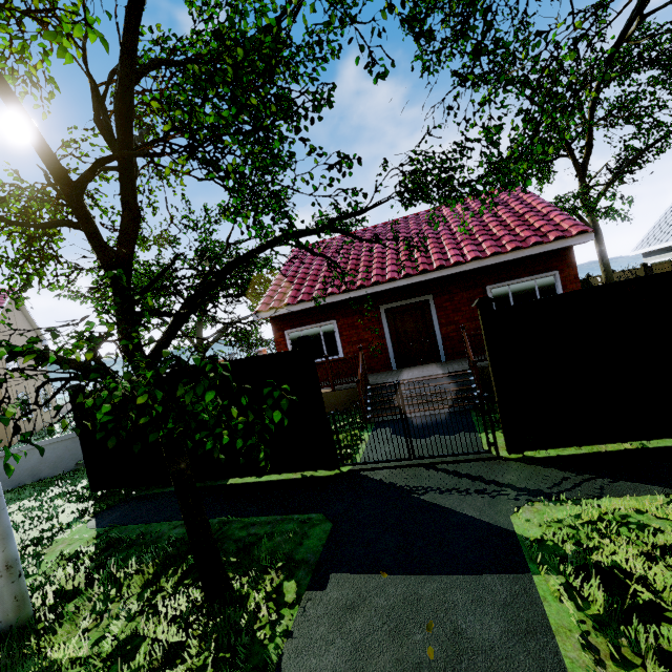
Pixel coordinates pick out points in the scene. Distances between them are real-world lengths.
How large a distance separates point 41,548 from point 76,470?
214 inches

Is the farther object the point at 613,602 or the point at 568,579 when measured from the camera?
the point at 568,579

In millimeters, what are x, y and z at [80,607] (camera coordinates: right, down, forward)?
(-3216, 3414, 4227)

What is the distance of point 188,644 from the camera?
3.37 meters

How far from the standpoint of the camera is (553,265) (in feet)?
32.8

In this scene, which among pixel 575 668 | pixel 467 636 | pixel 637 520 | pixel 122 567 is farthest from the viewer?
pixel 122 567

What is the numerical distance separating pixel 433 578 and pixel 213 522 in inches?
145

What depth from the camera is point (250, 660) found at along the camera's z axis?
3051 mm

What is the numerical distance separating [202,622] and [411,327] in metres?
9.32

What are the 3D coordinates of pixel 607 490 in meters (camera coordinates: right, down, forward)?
(3.38, 1.93, 4.18)

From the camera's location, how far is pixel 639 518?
365 centimetres

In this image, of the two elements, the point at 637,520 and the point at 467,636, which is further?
the point at 637,520

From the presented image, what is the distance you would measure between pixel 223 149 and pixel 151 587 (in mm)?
5210

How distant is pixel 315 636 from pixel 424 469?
3.17 meters

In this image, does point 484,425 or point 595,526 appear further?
point 484,425

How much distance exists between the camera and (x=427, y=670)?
8.66 feet

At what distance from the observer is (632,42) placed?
13.9 meters

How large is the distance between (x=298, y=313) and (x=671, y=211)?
23.6 m

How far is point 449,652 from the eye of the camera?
273cm

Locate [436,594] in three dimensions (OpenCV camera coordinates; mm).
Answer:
(974, 2514, 3264)

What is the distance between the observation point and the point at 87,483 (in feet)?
29.7

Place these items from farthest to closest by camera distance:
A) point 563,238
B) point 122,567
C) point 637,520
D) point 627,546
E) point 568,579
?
point 563,238 > point 122,567 > point 637,520 > point 627,546 > point 568,579

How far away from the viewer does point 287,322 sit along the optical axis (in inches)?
489
